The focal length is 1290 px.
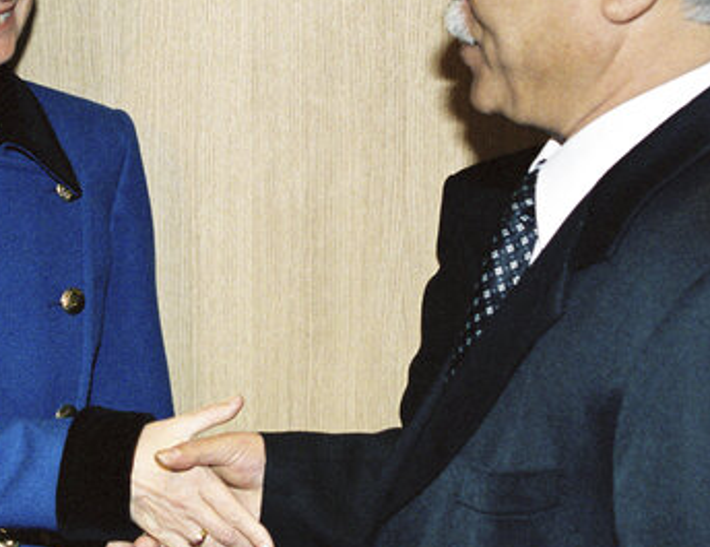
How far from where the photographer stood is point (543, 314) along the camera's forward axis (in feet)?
4.14

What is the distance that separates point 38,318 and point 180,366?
45 cm

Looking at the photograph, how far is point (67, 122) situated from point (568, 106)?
29.2 inches

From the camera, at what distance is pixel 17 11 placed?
1658 mm

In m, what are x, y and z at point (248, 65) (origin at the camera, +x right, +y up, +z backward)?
(-0.17, 0.33, -2.03)

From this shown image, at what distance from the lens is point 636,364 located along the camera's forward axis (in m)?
1.16

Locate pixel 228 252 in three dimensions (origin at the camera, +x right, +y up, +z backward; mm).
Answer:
(-204, 33, -2072)

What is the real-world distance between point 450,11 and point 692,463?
2.20 feet

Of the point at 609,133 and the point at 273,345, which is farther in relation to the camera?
the point at 273,345

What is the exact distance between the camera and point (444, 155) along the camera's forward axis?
2168mm

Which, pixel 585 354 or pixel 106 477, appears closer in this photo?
pixel 585 354

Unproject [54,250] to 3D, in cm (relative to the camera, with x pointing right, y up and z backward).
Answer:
(-40, 3, -171)

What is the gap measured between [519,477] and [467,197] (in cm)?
71

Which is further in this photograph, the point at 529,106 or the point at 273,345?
the point at 273,345

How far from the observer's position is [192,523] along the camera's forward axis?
5.53ft

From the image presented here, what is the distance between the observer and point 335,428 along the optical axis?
7.06 ft

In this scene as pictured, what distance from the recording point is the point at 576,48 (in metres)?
1.35

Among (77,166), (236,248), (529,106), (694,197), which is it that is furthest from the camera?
(236,248)

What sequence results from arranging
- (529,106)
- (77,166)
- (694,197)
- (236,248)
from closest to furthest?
1. (694,197)
2. (529,106)
3. (77,166)
4. (236,248)

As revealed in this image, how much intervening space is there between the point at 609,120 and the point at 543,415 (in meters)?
0.32

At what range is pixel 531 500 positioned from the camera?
1242 mm

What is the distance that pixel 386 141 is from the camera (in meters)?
2.13

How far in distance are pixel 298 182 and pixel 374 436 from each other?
1.49 ft
